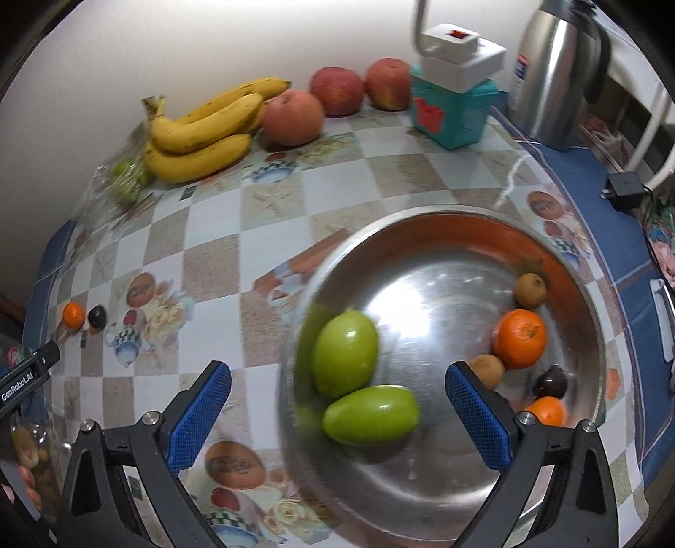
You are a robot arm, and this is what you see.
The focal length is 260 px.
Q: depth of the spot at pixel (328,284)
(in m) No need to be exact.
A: Measured from the camera, the spot at pixel (328,284) is 0.16 m away.
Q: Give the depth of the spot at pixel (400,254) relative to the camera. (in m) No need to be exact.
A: The spot at pixel (400,254) is at a depth of 0.18 m.
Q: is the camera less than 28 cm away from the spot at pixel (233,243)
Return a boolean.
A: true
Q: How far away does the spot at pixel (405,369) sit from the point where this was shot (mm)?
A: The camera sees the spot at pixel (405,369) at a depth of 162 mm.
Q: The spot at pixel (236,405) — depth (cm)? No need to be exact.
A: In camera coordinates, the spot at pixel (236,405) has a depth of 17 cm.
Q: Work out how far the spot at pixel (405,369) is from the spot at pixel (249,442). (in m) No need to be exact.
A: The spot at pixel (405,369) and the spot at pixel (249,442) are 0.12 m apart.
